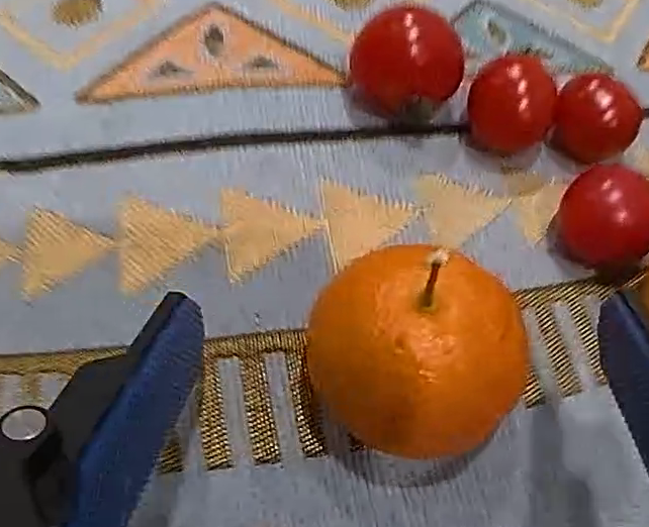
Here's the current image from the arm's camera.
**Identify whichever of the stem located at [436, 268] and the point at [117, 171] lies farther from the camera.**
Probably the point at [117, 171].

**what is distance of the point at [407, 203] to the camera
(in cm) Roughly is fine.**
The point at [407, 203] sits about 17 centimeters away.

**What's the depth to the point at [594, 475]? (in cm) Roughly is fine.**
Its depth is about 13 centimeters.

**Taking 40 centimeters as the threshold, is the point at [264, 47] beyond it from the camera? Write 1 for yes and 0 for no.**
0

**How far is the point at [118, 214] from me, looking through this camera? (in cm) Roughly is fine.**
About 16 centimeters from the camera.

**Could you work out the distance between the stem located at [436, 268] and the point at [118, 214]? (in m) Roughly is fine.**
0.09 meters

